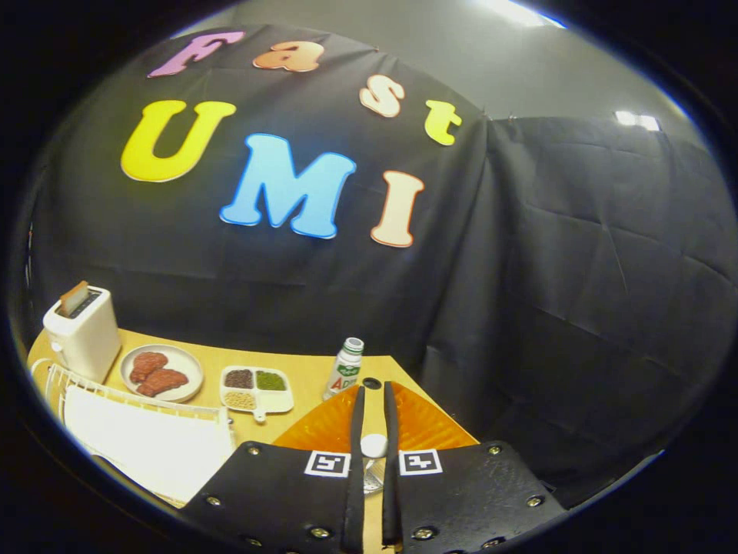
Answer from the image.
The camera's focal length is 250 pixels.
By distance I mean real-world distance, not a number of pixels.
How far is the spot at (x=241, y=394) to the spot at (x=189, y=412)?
approximately 0.136 m
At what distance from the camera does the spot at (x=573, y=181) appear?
approximately 0.632 m
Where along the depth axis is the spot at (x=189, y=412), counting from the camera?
approximately 0.306 m
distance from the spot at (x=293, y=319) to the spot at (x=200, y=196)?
approximately 0.525 m
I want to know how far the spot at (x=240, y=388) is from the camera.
approximately 0.442 m
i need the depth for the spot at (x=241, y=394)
approximately 0.426 m
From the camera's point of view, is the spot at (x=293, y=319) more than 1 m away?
nope
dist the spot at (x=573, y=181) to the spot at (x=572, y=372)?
approximately 0.773 m
